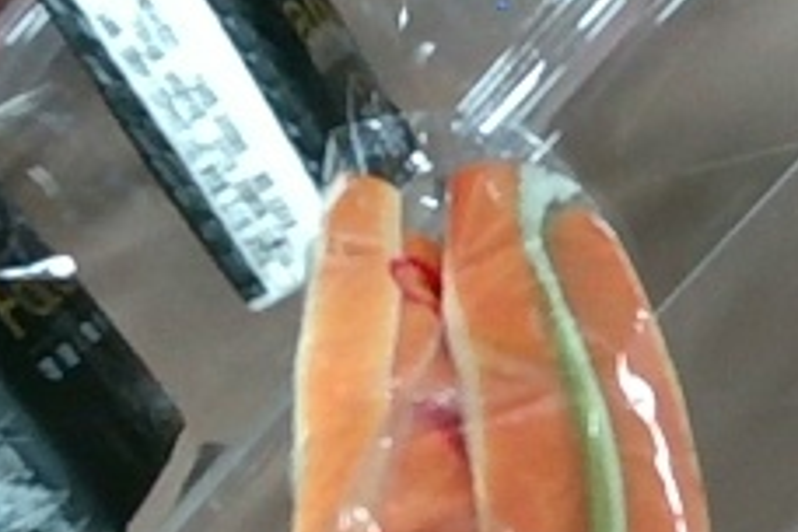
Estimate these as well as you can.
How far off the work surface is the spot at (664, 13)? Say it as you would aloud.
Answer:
zero centimetres
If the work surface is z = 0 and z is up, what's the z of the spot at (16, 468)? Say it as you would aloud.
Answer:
fourteen centimetres
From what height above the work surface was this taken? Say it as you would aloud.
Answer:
thirty-five centimetres
